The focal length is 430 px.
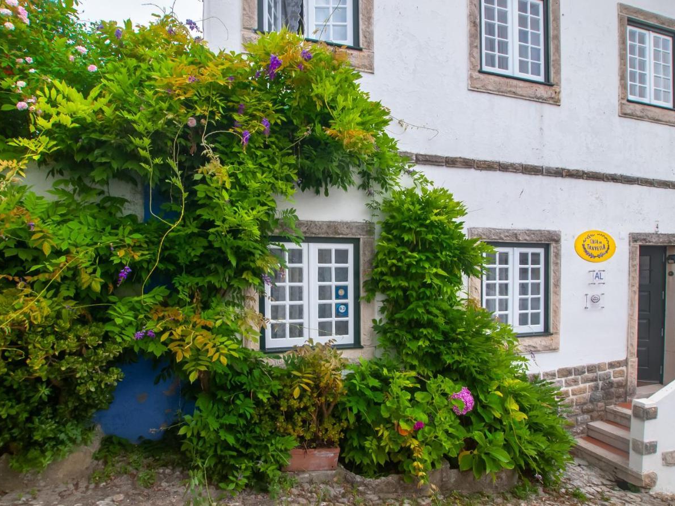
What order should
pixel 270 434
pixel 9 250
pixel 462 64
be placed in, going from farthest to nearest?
pixel 462 64 > pixel 270 434 > pixel 9 250

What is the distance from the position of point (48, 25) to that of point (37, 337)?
2.85 m

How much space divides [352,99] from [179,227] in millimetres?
1913

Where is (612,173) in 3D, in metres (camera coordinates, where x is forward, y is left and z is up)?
(6.07, -3.85, 1.12)

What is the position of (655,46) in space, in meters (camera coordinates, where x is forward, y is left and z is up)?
(6.50, -4.75, 3.09)

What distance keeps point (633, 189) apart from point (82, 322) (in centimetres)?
702

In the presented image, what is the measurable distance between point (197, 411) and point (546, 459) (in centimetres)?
344

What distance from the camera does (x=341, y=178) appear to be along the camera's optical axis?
13.8 ft

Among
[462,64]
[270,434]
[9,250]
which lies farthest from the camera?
[462,64]

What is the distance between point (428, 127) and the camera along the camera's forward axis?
5.03 meters

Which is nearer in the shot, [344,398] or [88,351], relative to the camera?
[88,351]

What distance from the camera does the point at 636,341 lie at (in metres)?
6.25

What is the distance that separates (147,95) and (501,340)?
4030 mm

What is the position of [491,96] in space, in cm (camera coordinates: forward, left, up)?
(534, -190, 193)

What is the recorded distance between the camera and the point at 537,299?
568cm

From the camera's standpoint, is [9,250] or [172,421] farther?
[172,421]

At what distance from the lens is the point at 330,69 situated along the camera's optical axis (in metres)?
3.87

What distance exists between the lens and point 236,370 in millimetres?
3619

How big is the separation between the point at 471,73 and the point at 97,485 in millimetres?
5616

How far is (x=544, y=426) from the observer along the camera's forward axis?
4.31 m

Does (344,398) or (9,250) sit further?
(344,398)

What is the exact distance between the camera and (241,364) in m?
3.56

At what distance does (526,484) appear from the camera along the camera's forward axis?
13.9ft
